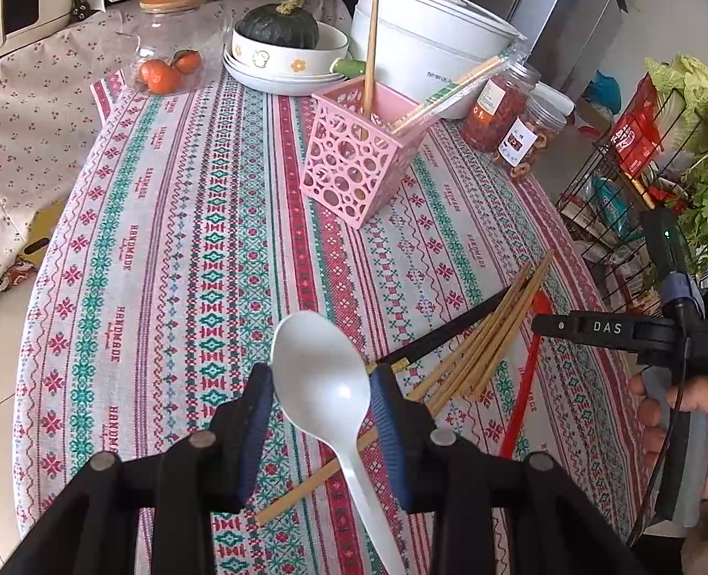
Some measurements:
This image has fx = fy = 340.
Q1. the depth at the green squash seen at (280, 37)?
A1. approx. 30.0 centimetres

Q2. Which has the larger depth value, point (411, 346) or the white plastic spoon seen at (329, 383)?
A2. point (411, 346)

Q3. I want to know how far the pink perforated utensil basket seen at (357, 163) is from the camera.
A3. approx. 23.7 centimetres

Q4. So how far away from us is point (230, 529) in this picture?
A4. approx. 14.6 centimetres

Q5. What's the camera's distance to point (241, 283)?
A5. approx. 22.9 centimetres

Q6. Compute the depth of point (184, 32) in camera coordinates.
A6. approx. 27.2 centimetres

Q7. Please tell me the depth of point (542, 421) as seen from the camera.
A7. approx. 23.6 centimetres

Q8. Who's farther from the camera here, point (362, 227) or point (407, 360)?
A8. point (362, 227)

